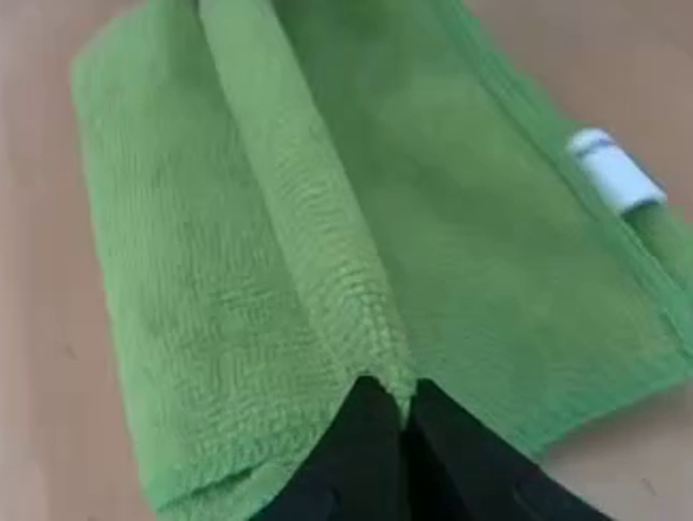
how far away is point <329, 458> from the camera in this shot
roughly 7.5 centimeters

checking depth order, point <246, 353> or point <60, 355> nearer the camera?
point <246, 353>

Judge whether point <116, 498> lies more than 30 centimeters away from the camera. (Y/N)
N

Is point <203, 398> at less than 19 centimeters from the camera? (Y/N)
Y

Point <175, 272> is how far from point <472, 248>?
roughly 7.0 centimeters

